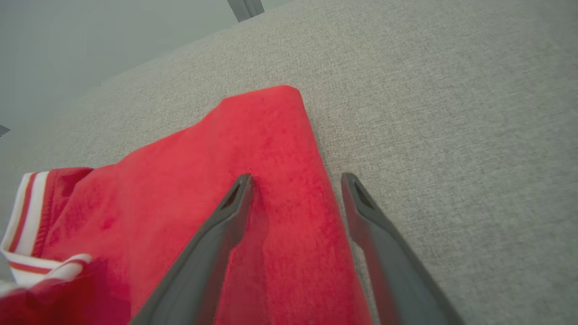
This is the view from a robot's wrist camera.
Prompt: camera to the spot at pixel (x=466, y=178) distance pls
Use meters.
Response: 0.110

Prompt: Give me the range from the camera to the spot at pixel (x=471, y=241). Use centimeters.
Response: 9.8

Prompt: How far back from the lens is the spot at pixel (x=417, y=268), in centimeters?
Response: 6.1

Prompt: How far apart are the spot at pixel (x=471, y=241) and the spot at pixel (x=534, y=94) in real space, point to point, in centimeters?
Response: 9.8

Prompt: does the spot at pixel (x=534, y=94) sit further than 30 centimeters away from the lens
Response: No.

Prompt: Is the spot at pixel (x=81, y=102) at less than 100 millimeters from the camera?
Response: No.

